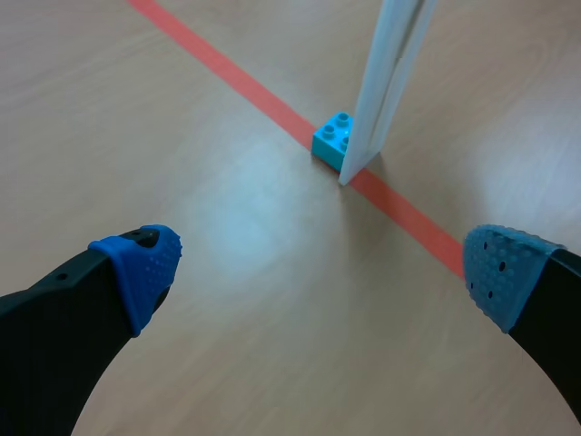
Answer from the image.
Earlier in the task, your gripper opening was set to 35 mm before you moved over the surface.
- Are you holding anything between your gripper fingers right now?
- No, nothing is held.
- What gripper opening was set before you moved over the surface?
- The gripper opening was set to 35 mm.
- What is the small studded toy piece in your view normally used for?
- It is normally used for building things by snapping it together with other toy bricks.
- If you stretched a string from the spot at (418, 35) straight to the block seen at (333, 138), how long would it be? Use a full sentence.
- A string stretched from the spot at (418, 35) to the block seen at (333, 138) would measure 81 mm.
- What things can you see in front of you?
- I can see a blue toy brick, an upright thin white object, a red stripe on a pale surface, and my two gripper fingers with blue tips.
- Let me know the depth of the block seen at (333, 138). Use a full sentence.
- The range from the camera to the block seen at (333, 138) is 242 mm.
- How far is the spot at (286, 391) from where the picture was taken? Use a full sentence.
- In camera coordinates, the spot at (286, 391) has a depth of 191 mm.
